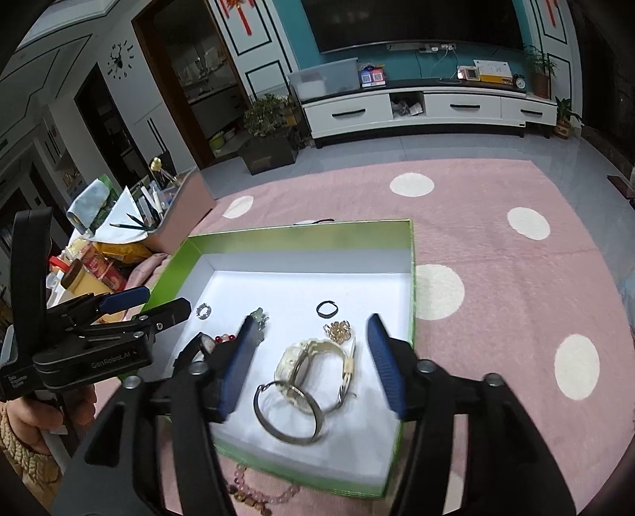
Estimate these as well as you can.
**What depth would a depth sensor at the camera report for the spot at (210, 282)? In m, please.**
The spot at (210, 282) sits about 0.33 metres away.

**In this photo, does the spot at (143, 199) lie less than 0.69 metres from the point the shot was taken from? Write 1 for yes and 0 for no.**
1

**what is distance of the spot at (349, 105) to the camera
In m, please.**
Estimated at 1.41 metres.

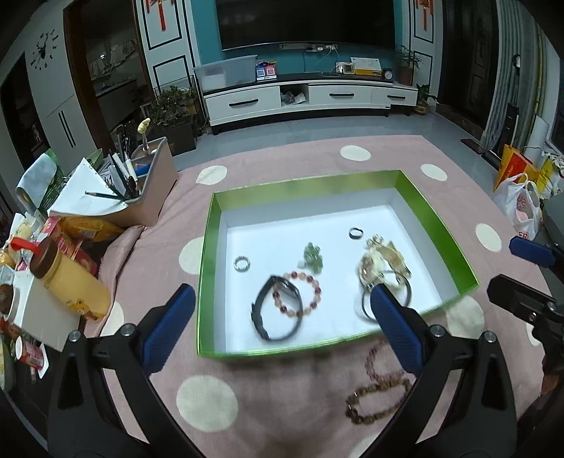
**What depth would a depth sensor at the camera report for the spot at (290, 120)? In m, please.**
The spot at (290, 120) sits about 1.75 metres away.

**In this photo, does the spot at (323, 43) lie less than 3 metres from the point the shot was taken from? Write 1 for yes and 0 for no.**
1

**what is distance of the spot at (138, 63) to the camera
In m, please.**
Estimated at 2.22 metres.

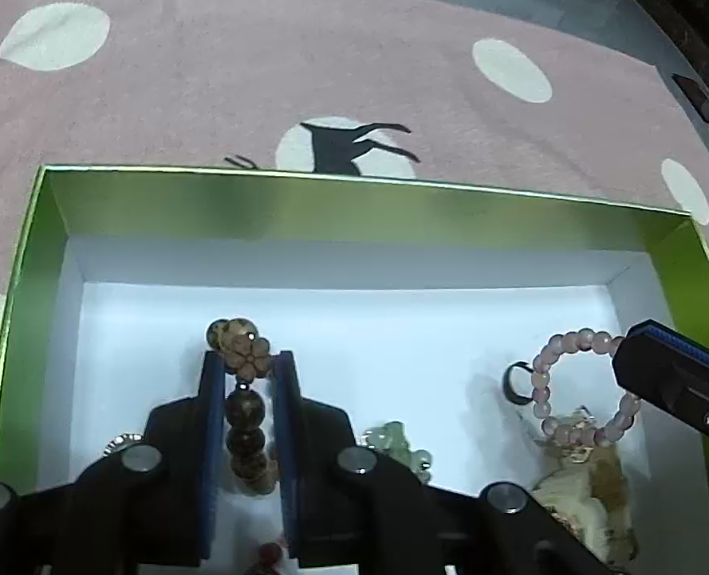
**What depth would a depth sensor at the camera report for the spot at (529, 46)? In m, please.**
The spot at (529, 46) sits about 0.37 metres away.

**In this photo, does the spot at (66, 25) lie less than 0.38 metres from the point the shot was taken from? Write 1 for yes and 0 for no.**
1

**what is distance of the spot at (491, 78) to the camera
In m, please.**
Estimated at 0.32 metres.

